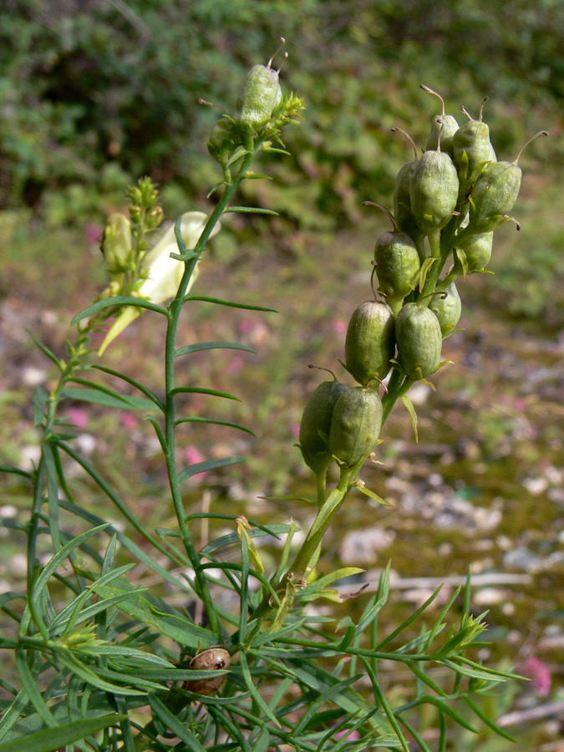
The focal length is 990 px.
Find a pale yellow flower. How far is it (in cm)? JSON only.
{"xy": [161, 270], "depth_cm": 13.1}
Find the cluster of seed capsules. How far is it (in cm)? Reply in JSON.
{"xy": [413, 283], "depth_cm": 10.5}
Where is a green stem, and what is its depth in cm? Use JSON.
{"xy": [171, 397], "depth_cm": 10.5}
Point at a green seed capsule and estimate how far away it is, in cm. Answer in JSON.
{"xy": [319, 424], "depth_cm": 10.8}
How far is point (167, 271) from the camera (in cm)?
13.1
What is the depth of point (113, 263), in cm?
13.1
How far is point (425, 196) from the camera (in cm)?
10.0
